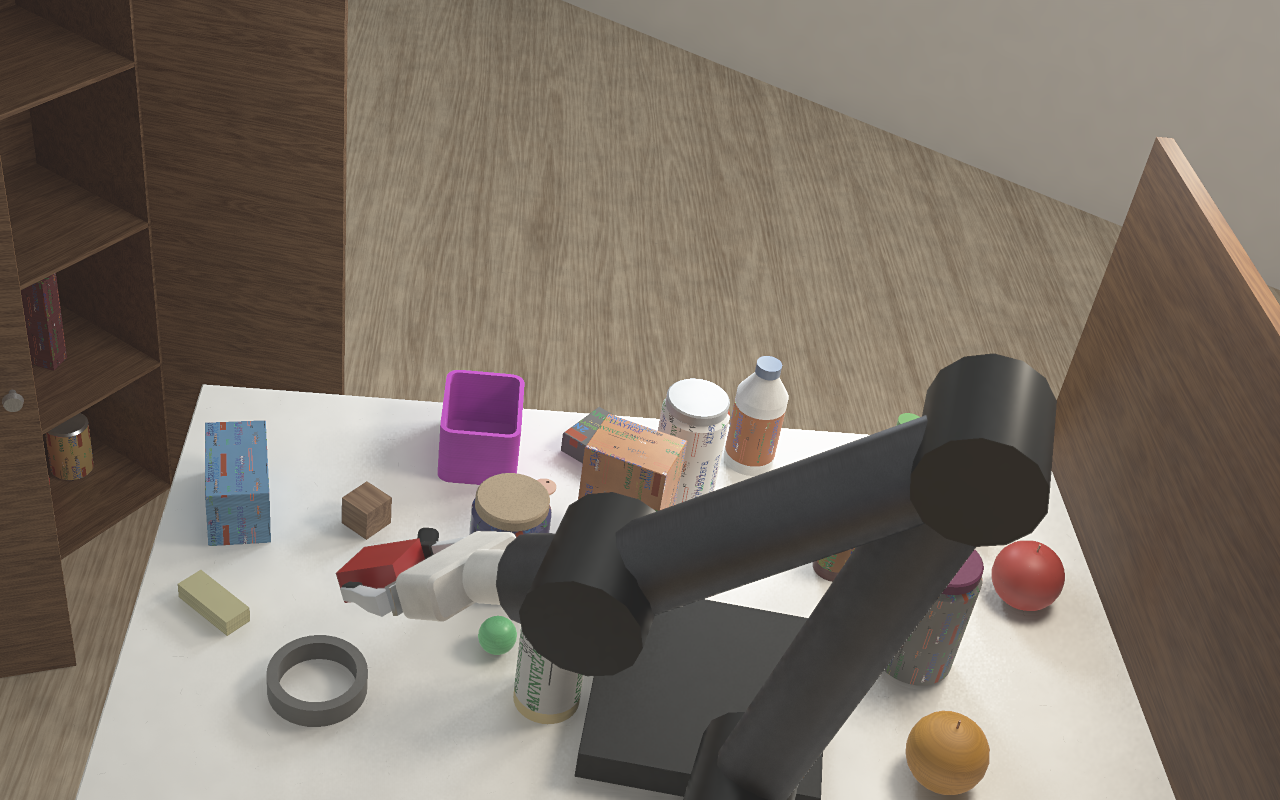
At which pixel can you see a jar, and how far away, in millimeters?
[701,429], 1705 millimeters

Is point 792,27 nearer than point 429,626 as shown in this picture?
No

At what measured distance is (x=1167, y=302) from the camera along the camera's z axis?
1.635 m

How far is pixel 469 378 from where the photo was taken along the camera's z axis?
1811mm

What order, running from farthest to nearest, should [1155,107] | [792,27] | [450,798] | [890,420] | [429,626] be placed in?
1. [792,27]
2. [1155,107]
3. [890,420]
4. [429,626]
5. [450,798]

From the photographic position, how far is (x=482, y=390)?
1.823 meters

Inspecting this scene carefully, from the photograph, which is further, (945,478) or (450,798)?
(450,798)

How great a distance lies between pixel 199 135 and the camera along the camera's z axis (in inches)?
91.60

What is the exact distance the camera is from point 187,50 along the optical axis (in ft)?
7.355

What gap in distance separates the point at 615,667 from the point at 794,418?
2171 mm

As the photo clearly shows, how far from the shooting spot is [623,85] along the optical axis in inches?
168.54

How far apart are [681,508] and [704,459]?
0.695 meters

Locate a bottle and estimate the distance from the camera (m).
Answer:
(757,419), 1.787 m

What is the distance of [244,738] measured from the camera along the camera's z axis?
1.445 metres

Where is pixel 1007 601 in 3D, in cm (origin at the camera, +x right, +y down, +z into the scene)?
(41.0, 22.5, 169.8)

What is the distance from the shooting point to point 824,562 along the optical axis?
1704 millimetres

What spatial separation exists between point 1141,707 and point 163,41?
1624 mm

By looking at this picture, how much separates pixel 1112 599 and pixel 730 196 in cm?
230.1

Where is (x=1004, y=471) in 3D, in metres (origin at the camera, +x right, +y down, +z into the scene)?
(0.227, 0.045, 0.950)
